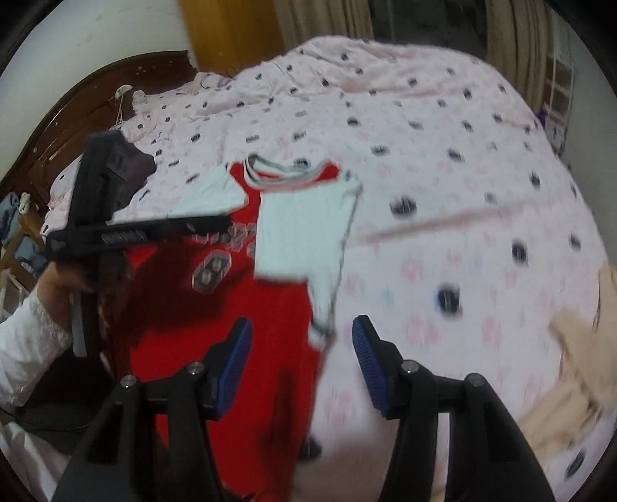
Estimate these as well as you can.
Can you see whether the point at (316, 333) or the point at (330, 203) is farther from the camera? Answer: Of the two, the point at (316, 333) and the point at (330, 203), the farther is the point at (330, 203).
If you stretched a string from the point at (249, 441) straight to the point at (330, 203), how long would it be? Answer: The direct distance between the point at (249, 441) and the point at (330, 203) works out to 25.5 cm.
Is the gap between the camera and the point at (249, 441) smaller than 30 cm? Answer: yes
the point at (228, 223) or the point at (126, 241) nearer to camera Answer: Looking at the point at (228, 223) and the point at (126, 241), what sits nearer the lens is the point at (126, 241).
